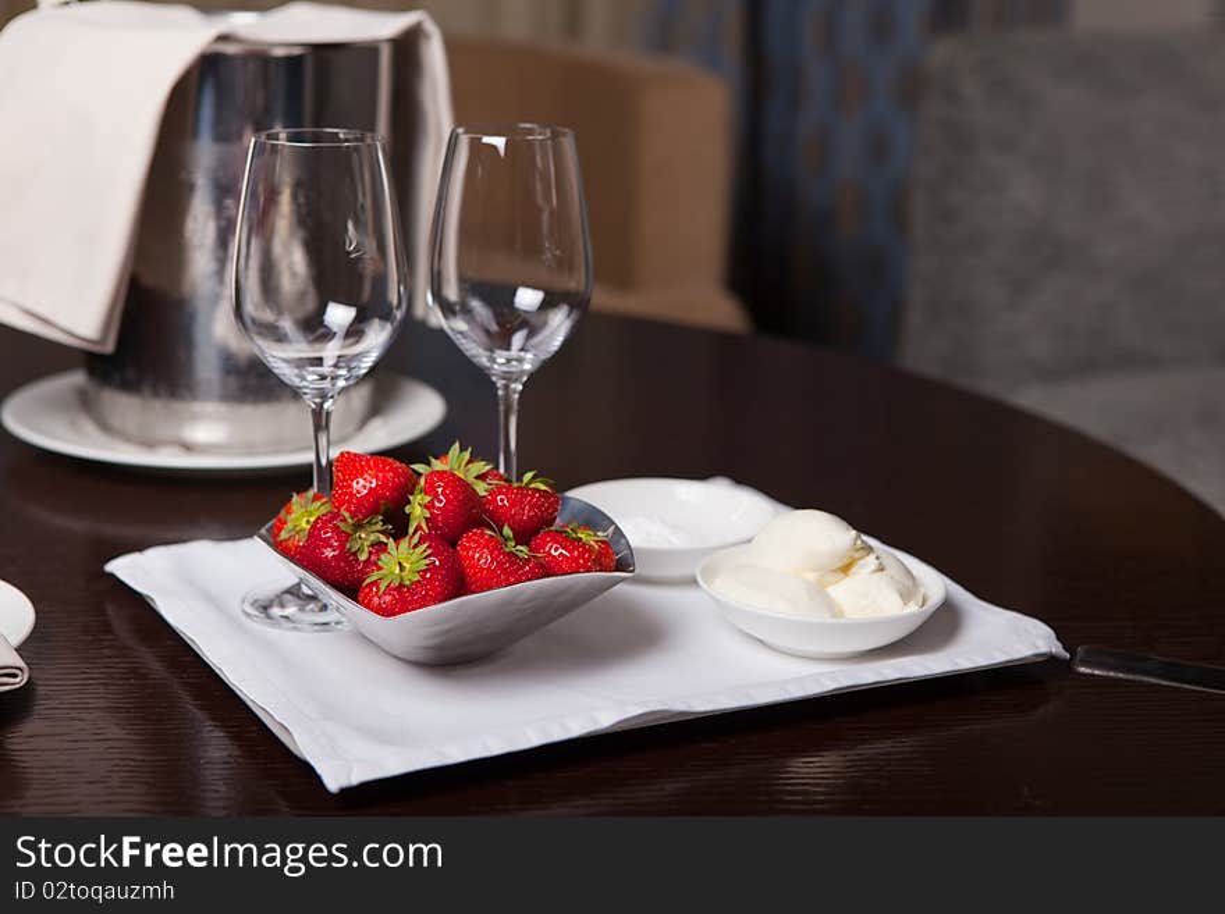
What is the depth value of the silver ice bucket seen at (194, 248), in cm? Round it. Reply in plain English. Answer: The distance from the camera to the silver ice bucket seen at (194, 248) is 128 centimeters.
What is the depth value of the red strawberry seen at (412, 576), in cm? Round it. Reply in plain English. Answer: The distance from the camera to the red strawberry seen at (412, 576) is 97 centimeters.
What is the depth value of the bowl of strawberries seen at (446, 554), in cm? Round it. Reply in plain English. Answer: The distance from the camera to the bowl of strawberries seen at (446, 554) is 98 centimeters.
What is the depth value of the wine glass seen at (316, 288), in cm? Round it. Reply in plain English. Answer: The distance from the camera to the wine glass seen at (316, 288) is 106 centimeters.
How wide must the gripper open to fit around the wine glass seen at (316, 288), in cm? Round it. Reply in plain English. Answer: The true width of the wine glass seen at (316, 288) is 7 centimeters.
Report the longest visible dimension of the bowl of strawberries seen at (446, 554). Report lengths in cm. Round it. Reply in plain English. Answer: The longest measurement of the bowl of strawberries seen at (446, 554) is around 15 centimeters.
